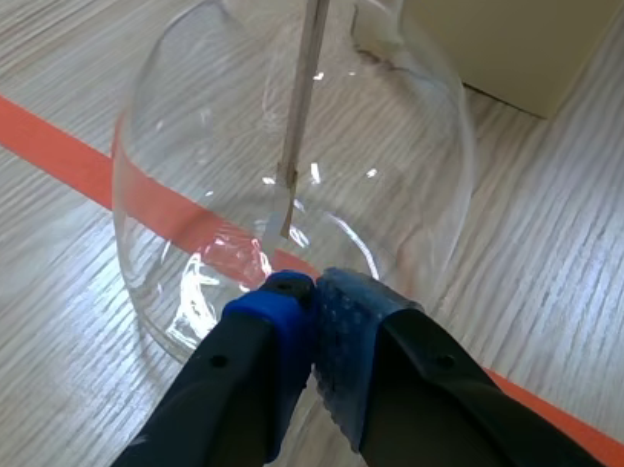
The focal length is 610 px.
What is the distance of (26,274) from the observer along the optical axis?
19.0 cm

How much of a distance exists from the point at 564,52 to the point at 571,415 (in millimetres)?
147

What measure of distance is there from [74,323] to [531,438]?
148 mm

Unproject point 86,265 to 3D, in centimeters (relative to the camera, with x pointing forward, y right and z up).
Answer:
(19.6, -7.5, -1.1)

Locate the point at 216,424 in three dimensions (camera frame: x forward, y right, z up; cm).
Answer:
(7.4, -1.2, -2.4)

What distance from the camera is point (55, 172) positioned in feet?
0.717

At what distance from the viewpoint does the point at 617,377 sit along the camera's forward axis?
7.79 inches

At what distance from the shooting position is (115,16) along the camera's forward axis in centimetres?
28.3

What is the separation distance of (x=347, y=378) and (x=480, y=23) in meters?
0.199

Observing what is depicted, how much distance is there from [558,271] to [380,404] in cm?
14.4

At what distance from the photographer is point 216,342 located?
0.312ft

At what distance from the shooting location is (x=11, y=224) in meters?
0.202

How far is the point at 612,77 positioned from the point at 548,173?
0.279 ft

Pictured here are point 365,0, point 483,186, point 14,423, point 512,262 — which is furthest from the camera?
point 483,186

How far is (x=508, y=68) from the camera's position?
0.269m

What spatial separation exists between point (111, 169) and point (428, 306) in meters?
0.125

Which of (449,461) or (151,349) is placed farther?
(151,349)

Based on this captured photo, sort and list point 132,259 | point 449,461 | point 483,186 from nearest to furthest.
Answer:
1. point 449,461
2. point 132,259
3. point 483,186

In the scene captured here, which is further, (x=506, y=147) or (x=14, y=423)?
(x=506, y=147)

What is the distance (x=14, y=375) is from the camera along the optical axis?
0.169 meters

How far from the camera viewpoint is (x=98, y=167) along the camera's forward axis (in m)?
0.223

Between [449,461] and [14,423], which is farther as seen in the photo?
[14,423]

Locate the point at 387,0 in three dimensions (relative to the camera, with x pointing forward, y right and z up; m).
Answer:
(0.112, 0.013, 0.042)
